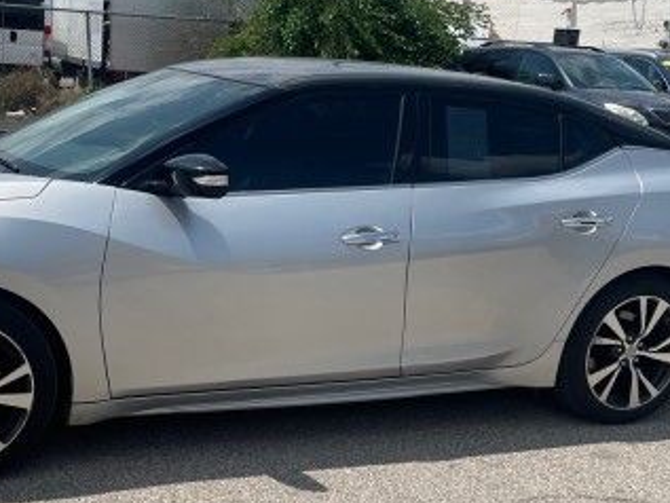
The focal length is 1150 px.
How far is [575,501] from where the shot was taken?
4435 millimetres

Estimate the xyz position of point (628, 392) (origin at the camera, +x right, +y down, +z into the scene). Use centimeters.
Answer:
(131, 63, 532)

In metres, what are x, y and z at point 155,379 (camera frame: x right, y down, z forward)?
(-0.67, 0.48, 4.23)

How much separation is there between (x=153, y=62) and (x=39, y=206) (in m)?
16.5

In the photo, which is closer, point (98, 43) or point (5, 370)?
point (5, 370)

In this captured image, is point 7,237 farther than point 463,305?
No

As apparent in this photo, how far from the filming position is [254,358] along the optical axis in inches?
173

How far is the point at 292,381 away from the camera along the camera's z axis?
177 inches

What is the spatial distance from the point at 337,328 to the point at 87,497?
1176mm

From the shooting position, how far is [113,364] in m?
4.13

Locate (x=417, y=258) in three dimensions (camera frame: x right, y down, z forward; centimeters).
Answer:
(33, 3, 464)

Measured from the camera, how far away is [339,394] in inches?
182

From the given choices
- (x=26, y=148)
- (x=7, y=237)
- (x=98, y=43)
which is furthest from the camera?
(x=98, y=43)

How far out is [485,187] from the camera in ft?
16.2

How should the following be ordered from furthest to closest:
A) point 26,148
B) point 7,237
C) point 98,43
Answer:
1. point 98,43
2. point 26,148
3. point 7,237

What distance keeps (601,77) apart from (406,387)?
39.0ft

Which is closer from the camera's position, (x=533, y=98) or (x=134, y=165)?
(x=134, y=165)

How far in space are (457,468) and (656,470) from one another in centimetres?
85

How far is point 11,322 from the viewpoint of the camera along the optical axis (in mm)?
3910

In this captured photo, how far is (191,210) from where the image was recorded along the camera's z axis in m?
4.25

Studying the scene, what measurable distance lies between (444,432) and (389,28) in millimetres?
13492

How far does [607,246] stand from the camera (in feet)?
16.7

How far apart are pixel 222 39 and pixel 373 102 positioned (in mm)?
15528
